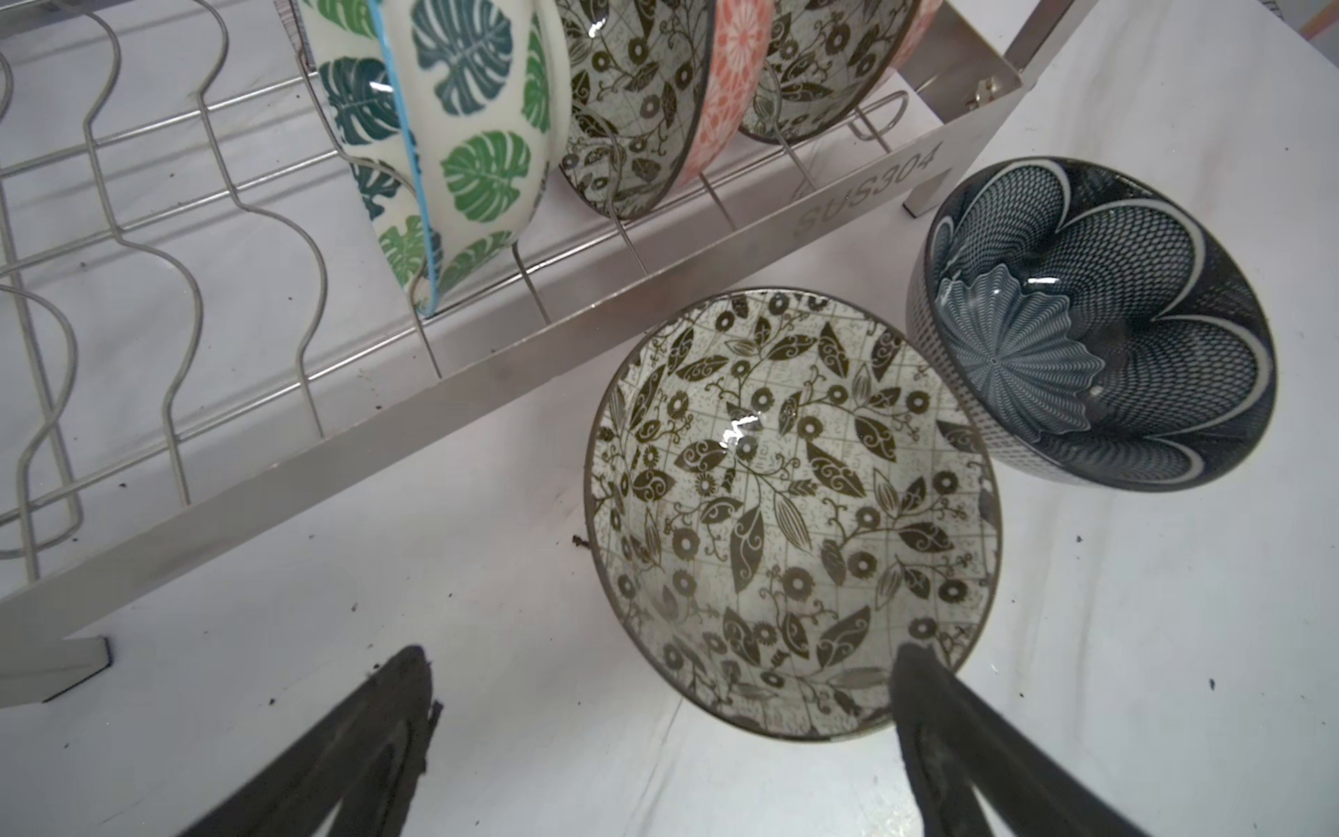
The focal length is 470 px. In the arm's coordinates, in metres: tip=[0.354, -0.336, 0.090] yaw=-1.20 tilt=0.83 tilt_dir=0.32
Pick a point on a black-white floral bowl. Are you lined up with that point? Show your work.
Black-white floral bowl: at (1090, 326)
Where the gripper would land, going straight down: (653, 662)
Error right in the picture ≈ 0.179 m
Error up in the picture ≈ 0.108 m
Picture right, in the arm's axes = (cos(yaw), sin(yaw)) = (cos(-1.20), sin(-1.20)) = (0.362, -0.932)
Picture up, in the arm's axes = (-sin(yaw), cos(yaw)) = (0.932, 0.362)
Move = error right × picture right + error up × picture up = 0.179 × (0.362, -0.932) + 0.108 × (0.932, 0.362) = (0.165, -0.128) m
Target = tip + move = (0.354, -0.336) + (0.165, -0.128) = (0.519, -0.464) m
Distance to move = √(0.165² + (-0.128)²) = 0.209 m
Lined up (within 0.02 m)? 0.209 ≥ 0.02, so no
